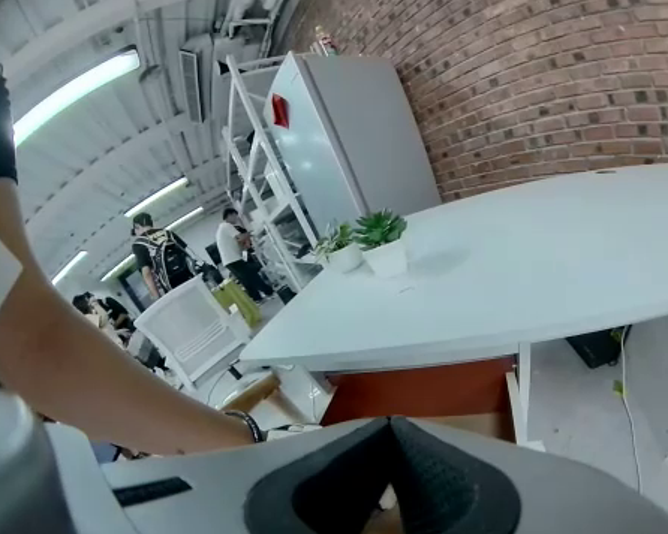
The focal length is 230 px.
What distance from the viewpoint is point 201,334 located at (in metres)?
1.270

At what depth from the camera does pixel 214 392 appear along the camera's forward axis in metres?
1.786

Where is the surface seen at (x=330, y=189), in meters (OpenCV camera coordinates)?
(-0.024, -0.358, 1.053)

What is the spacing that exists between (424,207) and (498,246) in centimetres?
97.4

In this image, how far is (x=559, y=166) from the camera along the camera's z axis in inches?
24.25

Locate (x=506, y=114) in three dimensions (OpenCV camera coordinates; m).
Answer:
(0.682, -0.699, 0.718)

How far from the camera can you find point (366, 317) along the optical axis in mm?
231

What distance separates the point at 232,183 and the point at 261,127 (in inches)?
91.07

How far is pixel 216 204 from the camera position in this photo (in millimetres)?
5685

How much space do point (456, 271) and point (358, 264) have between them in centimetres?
20.0

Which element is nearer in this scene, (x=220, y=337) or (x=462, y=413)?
(x=462, y=413)

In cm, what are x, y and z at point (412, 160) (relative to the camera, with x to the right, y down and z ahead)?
(37.4, -55.3, 107.5)

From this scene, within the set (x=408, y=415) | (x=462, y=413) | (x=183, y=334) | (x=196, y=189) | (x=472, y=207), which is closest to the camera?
(x=462, y=413)

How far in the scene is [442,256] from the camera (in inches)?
11.03

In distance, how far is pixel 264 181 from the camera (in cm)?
222.3

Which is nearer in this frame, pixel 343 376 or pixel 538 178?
pixel 343 376

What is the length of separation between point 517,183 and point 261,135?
138.8 cm

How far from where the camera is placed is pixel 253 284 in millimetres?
3849

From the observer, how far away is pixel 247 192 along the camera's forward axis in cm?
248.5

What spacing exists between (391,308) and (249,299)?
2.913 m

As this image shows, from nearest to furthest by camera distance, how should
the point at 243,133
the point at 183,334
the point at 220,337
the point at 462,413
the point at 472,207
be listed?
the point at 462,413 → the point at 472,207 → the point at 183,334 → the point at 220,337 → the point at 243,133

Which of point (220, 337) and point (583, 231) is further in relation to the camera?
point (220, 337)

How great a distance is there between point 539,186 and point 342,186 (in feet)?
2.389
